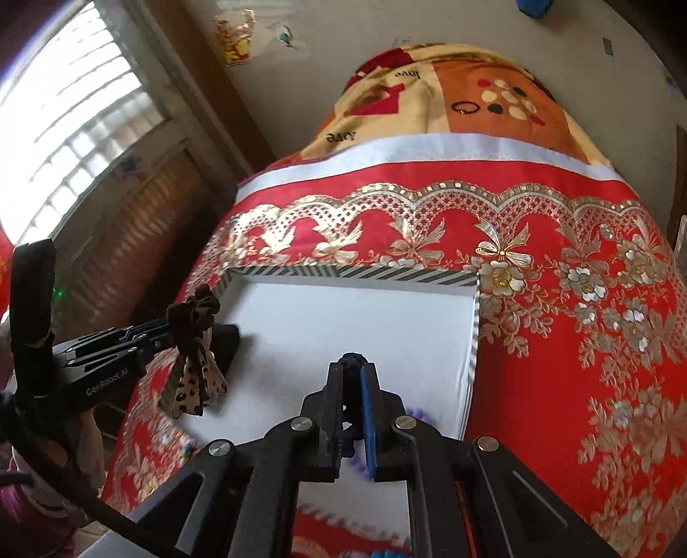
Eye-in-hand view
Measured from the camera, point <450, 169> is 29.8cm away.
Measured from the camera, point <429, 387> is 20.9cm away.
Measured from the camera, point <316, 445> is 7.1cm away.
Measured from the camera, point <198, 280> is 44.7cm away.
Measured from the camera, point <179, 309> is 19.2cm away.
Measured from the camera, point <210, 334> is 22.6cm away.
